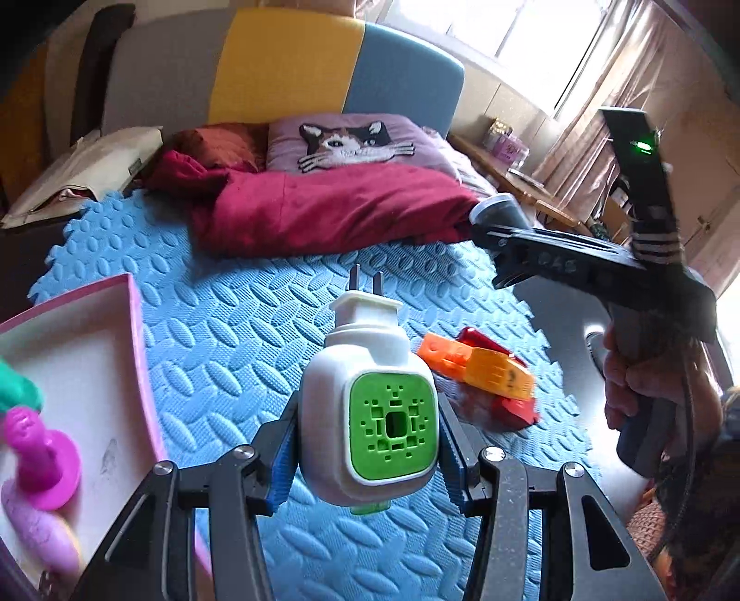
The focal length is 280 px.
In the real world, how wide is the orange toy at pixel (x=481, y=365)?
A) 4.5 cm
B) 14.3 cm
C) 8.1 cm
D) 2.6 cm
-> D
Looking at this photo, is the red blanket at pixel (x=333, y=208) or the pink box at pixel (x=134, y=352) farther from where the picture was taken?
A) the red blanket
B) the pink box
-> A
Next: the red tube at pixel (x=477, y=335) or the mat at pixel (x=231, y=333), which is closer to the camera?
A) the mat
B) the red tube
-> A
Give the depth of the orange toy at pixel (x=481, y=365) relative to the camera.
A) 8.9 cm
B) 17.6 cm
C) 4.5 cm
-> B
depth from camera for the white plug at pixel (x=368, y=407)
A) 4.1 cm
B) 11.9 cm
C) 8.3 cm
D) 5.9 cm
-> C
